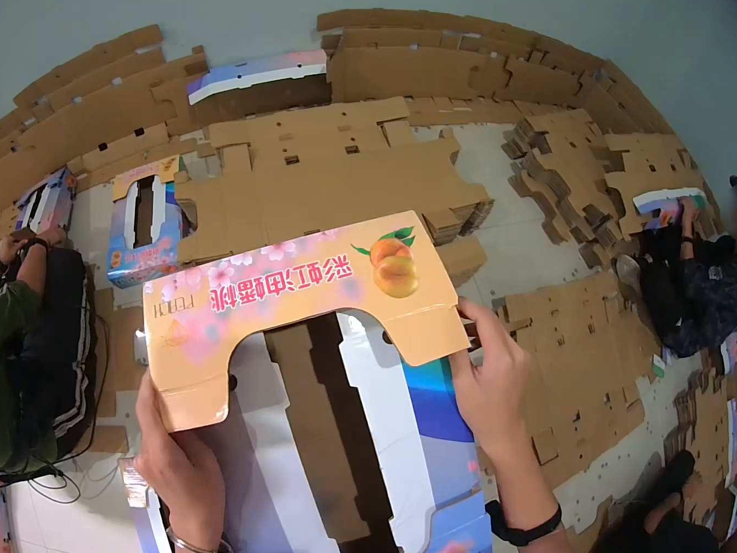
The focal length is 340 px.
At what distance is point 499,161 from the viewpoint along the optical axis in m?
1.23

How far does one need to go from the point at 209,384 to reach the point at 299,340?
0.454ft

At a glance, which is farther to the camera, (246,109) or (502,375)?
(246,109)

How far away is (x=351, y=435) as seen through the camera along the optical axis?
1.102 ft

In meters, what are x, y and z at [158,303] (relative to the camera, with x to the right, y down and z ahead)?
(-0.168, 0.021, 0.230)

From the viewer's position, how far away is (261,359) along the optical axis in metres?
0.25

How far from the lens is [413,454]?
0.26m

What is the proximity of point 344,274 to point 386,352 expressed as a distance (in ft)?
0.24

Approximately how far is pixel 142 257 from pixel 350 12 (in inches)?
40.51

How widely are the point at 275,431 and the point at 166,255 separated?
0.72m

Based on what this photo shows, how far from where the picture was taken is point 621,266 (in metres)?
1.13

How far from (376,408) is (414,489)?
0.295 feet

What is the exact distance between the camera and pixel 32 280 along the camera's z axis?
489mm

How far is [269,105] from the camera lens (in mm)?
1165

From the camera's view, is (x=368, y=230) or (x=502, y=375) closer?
(x=502, y=375)

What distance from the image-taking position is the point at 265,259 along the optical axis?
26.0cm

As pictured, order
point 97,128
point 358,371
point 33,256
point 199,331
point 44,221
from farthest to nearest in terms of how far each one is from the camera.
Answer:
1. point 97,128
2. point 44,221
3. point 33,256
4. point 358,371
5. point 199,331

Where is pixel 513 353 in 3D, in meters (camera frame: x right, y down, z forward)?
(0.120, 0.061, 0.250)

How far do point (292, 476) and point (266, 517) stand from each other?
53 mm

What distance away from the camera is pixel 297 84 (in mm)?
1050

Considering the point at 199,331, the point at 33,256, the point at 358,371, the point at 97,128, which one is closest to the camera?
the point at 199,331

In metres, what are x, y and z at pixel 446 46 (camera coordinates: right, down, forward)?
(0.365, -0.952, 1.134)

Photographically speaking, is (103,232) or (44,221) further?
(103,232)
